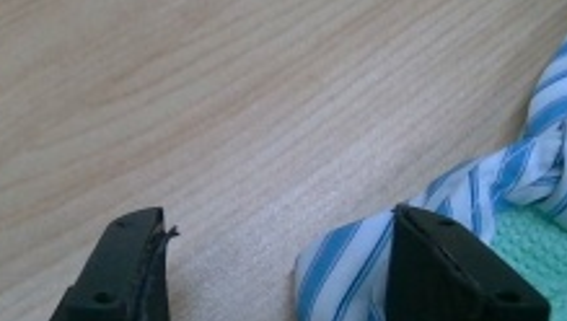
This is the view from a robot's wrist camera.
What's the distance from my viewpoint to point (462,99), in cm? roughly 14.8 centimetres
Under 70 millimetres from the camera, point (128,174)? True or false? false
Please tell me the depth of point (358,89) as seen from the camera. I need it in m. roughly 0.146 metres
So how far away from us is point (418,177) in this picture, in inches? roughly 5.4 inches
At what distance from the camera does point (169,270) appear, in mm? roughly 122 millimetres
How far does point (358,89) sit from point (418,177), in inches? roughly 1.1 inches
